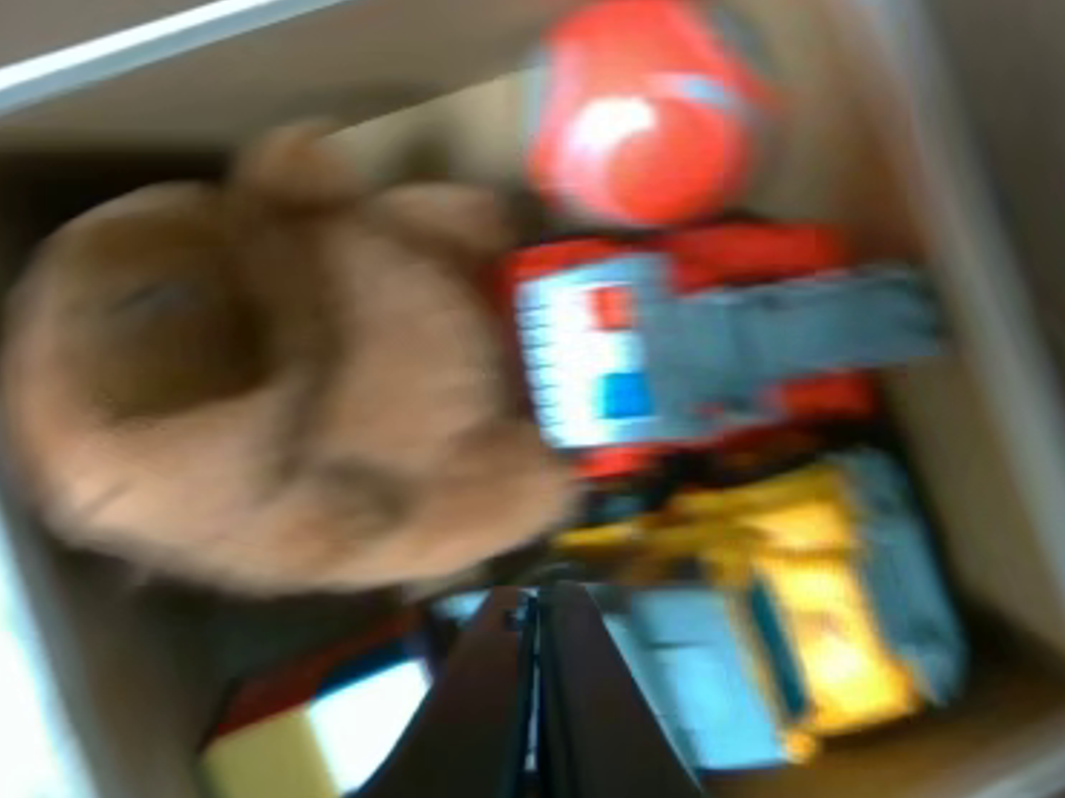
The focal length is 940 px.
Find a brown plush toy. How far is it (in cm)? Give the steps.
Pixel: (268, 437)
Edges: (6, 441), (491, 320)
Size in the image = √((491 − 6)² + (441 − 320)²) = 500 px
Real size ≈ 9.3 cm
Distance from the camera = focal length × real size / size in the image = 940 × 9.3 / 500 = 17.5 cm
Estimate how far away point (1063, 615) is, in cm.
19.1
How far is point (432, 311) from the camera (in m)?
0.20
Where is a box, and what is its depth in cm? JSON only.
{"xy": [383, 38], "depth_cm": 20.1}
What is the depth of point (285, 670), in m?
0.23
